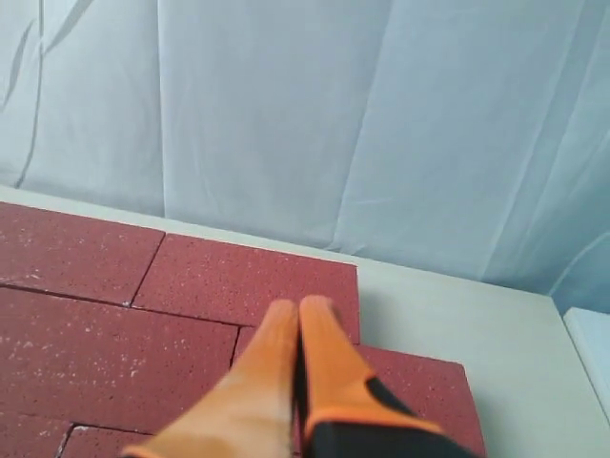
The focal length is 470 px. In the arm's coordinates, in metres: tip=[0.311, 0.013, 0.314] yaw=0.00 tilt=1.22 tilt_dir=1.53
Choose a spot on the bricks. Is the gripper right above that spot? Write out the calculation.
Bricks: pixel (95, 343)
Where the gripper would land: below the image
Offset right in the image ≈ -0.149 m
Offset up in the image ≈ 0.182 m
Image right, in the arm's axes = (cos(yaw), sin(yaw)) = (cos(0.00), sin(0.00)) = (1.000, 0.000)
Image up, in the arm's axes = (-sin(yaw), cos(yaw)) = (0.000, 1.000)
Move = offset right × image right + offset up × image up = -0.149 × (1.000, 0.000) + 0.182 × (0.000, 1.000) = (-0.149, 0.182) m
New position = tip + move = (0.311, 0.013) + (-0.149, 0.182) = (0.162, 0.195) m
Distance to move = √((-0.149)² + 0.182²) = 0.235 m
Lined up (within 0.02 m)? 0.235 ≥ 0.02, so no
